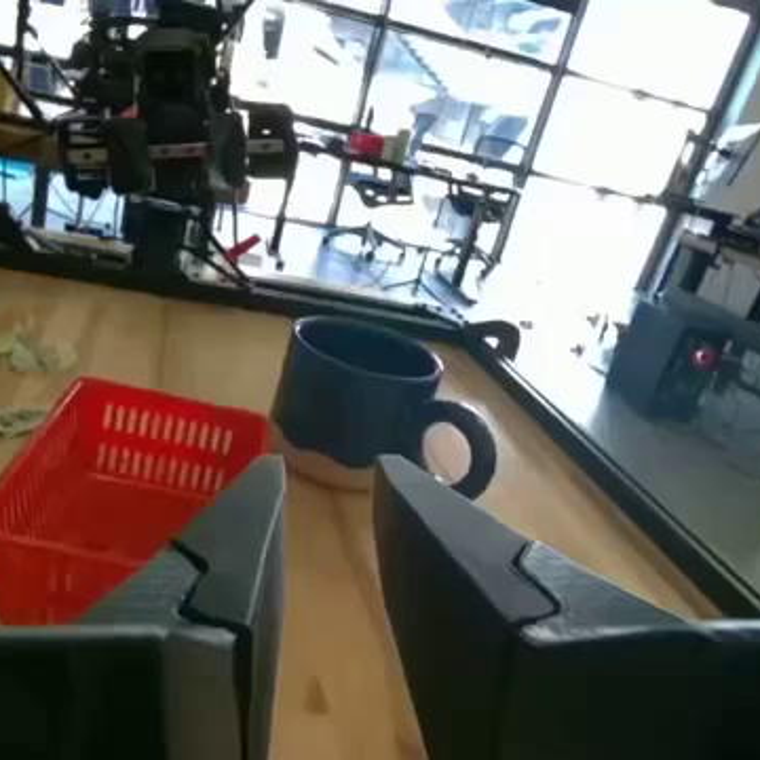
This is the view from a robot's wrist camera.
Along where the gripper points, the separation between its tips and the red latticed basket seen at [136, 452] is 10.3in.
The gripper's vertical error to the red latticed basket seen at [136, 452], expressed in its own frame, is 4.9in down.
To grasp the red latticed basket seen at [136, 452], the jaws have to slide left.
